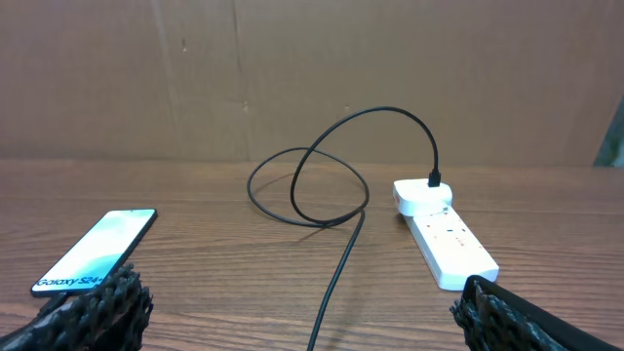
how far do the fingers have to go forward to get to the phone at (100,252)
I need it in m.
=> approximately 0.236 metres
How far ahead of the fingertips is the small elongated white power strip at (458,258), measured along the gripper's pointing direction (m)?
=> approximately 0.197 metres
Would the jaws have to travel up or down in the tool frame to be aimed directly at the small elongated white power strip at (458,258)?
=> down
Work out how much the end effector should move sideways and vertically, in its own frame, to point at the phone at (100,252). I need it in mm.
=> left by 256 millimetres, down by 175 millimetres
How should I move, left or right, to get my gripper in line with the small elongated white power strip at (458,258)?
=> right
